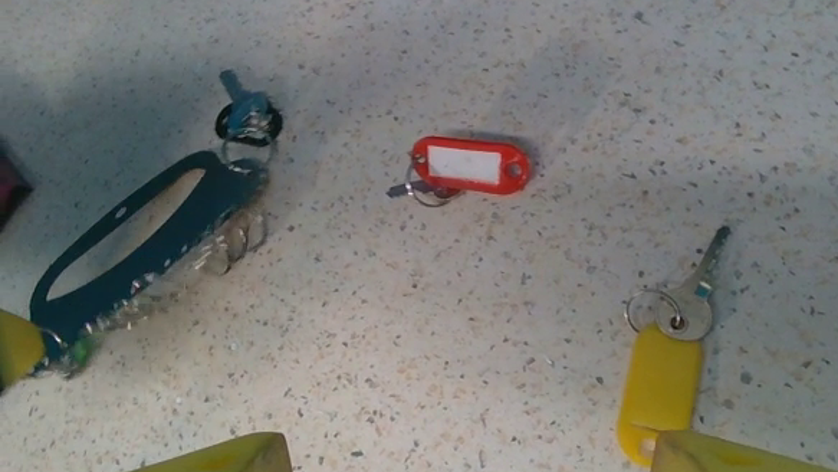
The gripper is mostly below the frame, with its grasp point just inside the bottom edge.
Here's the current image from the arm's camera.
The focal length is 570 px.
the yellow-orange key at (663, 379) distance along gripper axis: 81 millimetres.
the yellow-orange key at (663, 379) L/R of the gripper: Right.
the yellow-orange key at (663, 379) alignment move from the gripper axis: Right: 65 millimetres, down: 48 millimetres.
